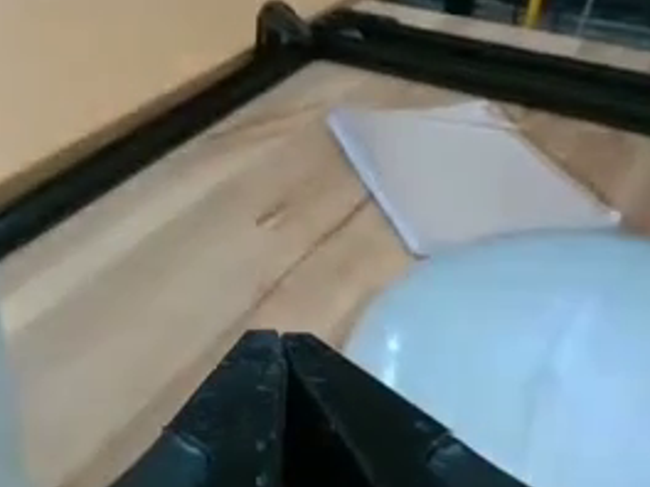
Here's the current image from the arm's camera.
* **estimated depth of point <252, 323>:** 40.8 centimeters
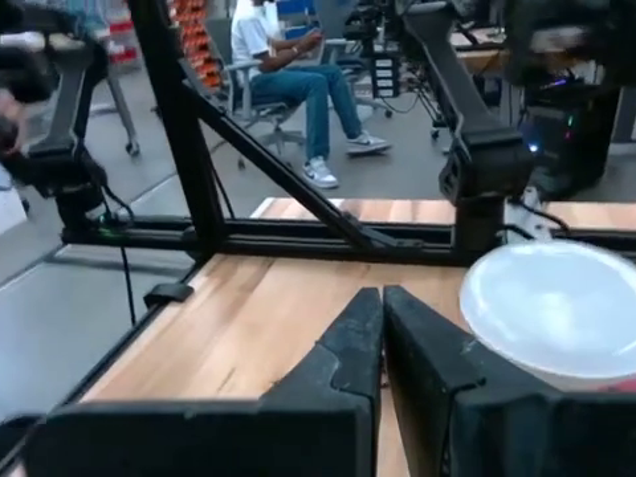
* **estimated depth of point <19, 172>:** 62.2 centimeters
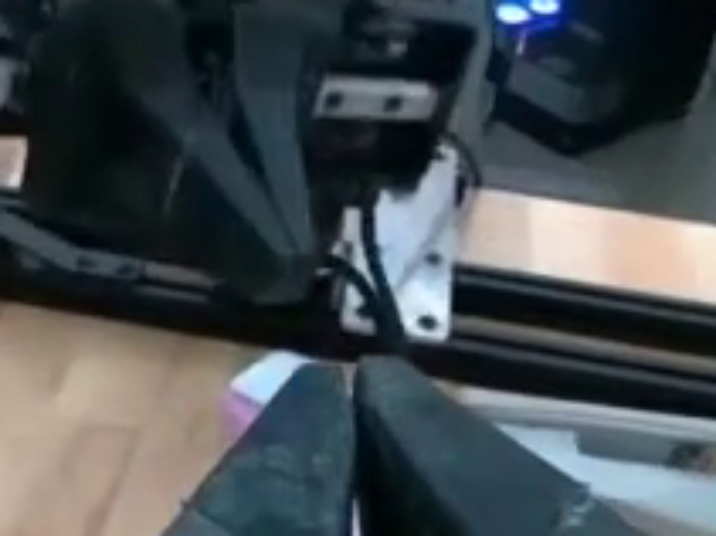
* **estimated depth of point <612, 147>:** 219.3 centimeters
